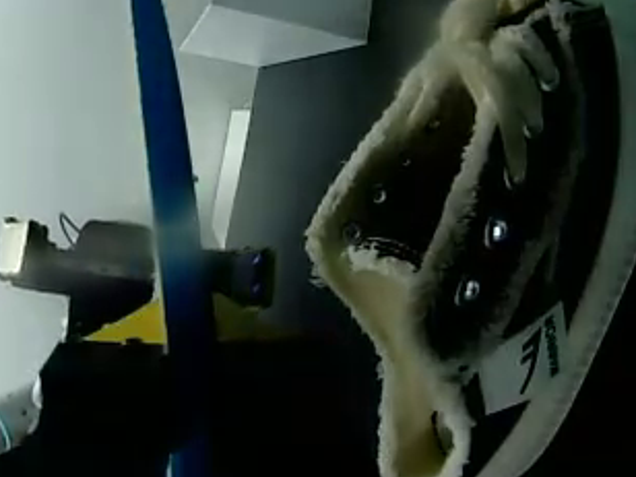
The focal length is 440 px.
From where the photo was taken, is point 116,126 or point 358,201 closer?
point 358,201

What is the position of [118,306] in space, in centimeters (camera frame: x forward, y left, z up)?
(23.3, 11.2, -4.3)

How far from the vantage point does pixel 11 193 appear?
4.328ft

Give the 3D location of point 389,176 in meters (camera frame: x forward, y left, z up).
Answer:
(0.172, -0.029, 0.023)

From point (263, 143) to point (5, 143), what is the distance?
4.036ft

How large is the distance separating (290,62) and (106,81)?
43.12 inches

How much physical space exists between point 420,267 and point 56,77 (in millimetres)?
1560

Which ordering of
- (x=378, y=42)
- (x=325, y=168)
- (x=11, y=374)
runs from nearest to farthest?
(x=378, y=42) < (x=325, y=168) < (x=11, y=374)

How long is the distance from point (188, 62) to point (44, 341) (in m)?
1.324

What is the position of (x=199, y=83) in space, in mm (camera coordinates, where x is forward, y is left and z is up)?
(1454, 420, 557)

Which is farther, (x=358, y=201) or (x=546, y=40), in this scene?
(x=358, y=201)

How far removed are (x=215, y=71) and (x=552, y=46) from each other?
1510mm

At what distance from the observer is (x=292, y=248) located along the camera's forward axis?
1.568 ft

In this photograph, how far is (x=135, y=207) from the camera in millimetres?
1510

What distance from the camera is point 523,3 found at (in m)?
0.127

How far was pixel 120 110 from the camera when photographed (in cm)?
136.7

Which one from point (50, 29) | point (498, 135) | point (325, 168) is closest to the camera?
point (498, 135)

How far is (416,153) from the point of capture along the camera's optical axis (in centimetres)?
16.7

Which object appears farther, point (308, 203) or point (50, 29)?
point (50, 29)

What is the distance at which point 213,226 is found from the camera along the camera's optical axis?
64.01 inches

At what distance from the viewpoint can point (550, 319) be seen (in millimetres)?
127

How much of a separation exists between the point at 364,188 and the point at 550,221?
77 mm

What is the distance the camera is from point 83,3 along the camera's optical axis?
119.0cm
